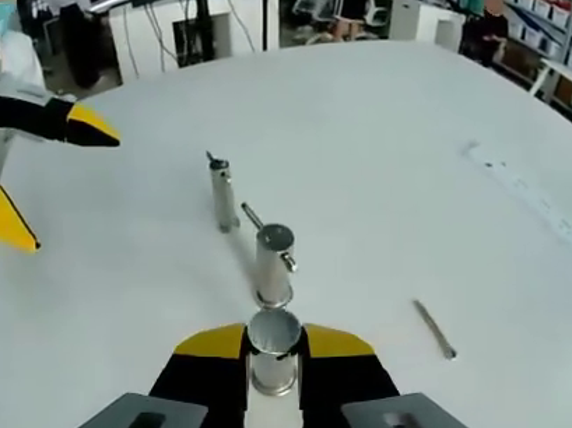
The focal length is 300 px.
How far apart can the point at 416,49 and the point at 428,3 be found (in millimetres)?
3148

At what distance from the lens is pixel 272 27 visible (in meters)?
1.81

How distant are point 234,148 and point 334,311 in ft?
0.67

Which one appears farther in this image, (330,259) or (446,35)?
(446,35)

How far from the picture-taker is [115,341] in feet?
0.53

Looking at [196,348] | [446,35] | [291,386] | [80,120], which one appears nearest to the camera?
[196,348]

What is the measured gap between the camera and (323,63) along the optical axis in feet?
1.72

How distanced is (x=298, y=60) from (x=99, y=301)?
0.53 meters

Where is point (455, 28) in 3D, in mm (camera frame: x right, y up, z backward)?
(2230, 2273, -2760)

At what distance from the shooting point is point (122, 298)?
18.6 centimetres

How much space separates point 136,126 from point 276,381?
350 mm

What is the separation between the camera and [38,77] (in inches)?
21.65

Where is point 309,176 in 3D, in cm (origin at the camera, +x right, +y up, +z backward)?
(2.3, 3.6, -28.7)

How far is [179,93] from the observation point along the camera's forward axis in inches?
16.31

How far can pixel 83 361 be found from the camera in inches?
5.79

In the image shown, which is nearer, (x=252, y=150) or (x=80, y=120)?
(x=80, y=120)

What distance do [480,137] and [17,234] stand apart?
526 mm

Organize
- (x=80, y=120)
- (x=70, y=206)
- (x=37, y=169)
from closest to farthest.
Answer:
(x=80, y=120) → (x=70, y=206) → (x=37, y=169)

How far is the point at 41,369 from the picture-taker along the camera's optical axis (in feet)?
0.44

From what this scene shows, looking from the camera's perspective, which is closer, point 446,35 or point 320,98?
point 320,98

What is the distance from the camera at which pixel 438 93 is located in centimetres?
47.2

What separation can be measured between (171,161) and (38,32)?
4514 mm

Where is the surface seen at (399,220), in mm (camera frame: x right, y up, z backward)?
(102, -7, -252)
